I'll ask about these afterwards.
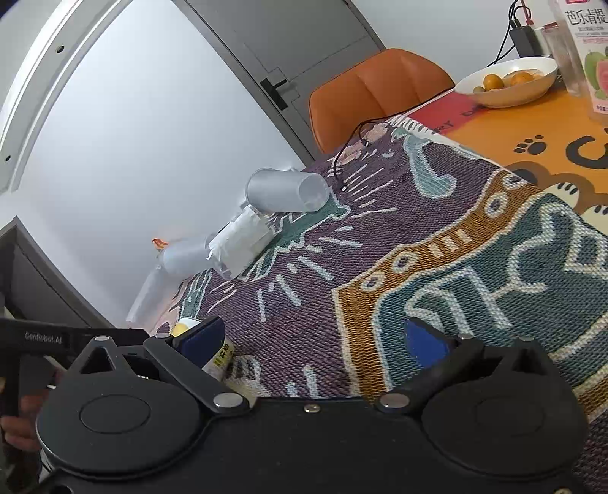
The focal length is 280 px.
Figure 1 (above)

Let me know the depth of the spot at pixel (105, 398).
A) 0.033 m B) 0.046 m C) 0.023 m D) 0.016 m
B) 0.046 m
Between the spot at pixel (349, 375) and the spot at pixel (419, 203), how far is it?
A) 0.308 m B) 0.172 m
B) 0.172 m
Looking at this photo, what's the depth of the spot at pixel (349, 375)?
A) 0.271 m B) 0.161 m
B) 0.161 m
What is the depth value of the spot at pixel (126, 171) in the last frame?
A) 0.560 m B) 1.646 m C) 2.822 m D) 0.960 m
B) 1.646 m
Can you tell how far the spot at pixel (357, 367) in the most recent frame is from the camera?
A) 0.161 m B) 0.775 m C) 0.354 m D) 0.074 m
A) 0.161 m
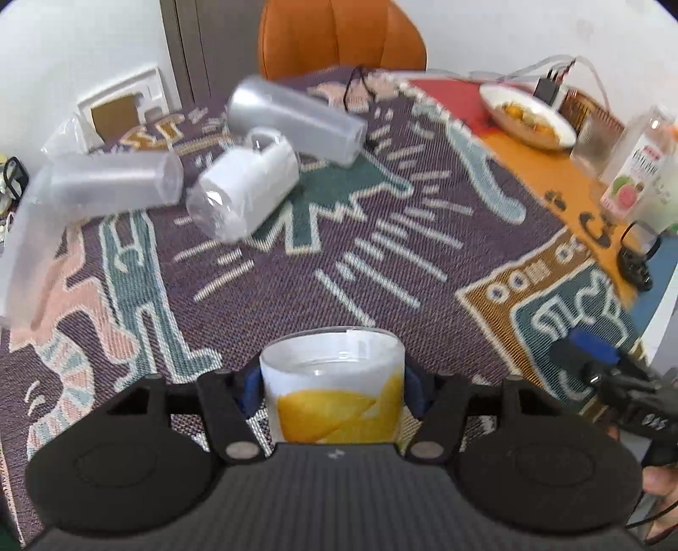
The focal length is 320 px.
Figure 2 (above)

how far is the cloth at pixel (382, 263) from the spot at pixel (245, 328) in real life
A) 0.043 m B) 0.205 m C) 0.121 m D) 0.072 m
C) 0.121 m
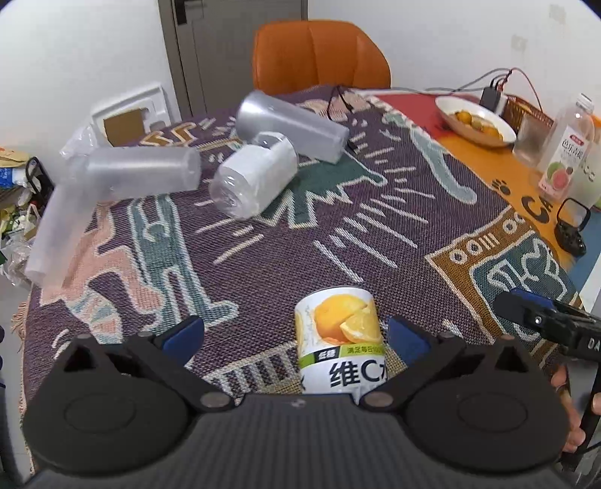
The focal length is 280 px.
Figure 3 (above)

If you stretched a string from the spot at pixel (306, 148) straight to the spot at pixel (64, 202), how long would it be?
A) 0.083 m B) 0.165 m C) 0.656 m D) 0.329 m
D) 0.329 m
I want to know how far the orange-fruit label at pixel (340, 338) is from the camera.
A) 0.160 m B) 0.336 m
A) 0.160 m
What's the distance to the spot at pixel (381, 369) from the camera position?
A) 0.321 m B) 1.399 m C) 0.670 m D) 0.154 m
D) 0.154 m
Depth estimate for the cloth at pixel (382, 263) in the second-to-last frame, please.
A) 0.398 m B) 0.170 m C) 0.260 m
C) 0.260 m
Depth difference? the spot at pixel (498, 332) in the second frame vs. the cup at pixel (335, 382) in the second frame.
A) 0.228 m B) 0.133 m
B) 0.133 m
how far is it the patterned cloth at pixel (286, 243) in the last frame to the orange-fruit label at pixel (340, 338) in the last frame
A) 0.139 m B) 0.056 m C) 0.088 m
A) 0.139 m
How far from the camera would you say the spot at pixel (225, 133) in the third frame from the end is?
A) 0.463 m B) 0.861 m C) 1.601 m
C) 1.601 m
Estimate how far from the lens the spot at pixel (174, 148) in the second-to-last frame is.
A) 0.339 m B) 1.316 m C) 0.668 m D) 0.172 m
A) 0.339 m
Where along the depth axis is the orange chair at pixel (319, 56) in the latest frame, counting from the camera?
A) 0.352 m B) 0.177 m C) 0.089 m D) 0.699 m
D) 0.699 m
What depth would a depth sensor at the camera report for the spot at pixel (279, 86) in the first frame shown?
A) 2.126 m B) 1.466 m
B) 1.466 m
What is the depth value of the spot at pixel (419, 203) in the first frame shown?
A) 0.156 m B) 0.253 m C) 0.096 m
B) 0.253 m
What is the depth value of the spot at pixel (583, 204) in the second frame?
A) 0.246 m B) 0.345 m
B) 0.345 m
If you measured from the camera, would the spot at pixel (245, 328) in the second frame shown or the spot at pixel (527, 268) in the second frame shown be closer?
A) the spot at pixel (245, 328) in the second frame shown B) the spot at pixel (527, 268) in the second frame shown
A) the spot at pixel (245, 328) in the second frame shown
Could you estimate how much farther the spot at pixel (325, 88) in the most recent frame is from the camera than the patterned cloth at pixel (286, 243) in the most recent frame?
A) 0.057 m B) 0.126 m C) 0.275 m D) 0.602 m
C) 0.275 m
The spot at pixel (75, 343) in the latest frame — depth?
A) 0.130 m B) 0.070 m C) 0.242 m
B) 0.070 m
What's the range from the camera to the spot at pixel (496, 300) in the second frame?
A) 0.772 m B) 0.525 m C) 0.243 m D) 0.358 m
C) 0.243 m
